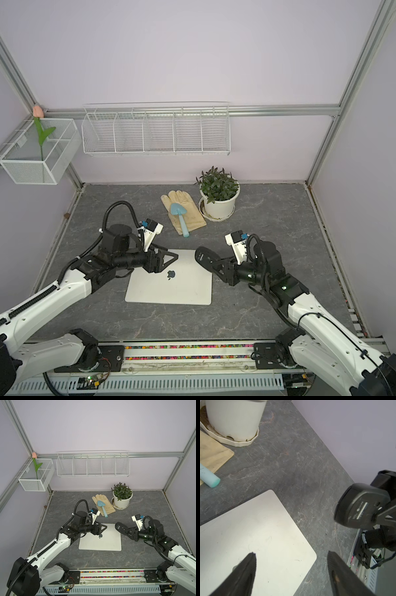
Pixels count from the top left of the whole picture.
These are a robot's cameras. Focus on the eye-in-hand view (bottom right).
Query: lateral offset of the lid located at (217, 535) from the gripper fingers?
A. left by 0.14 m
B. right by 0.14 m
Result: A
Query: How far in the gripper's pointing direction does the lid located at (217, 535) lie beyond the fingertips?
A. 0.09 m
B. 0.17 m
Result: A
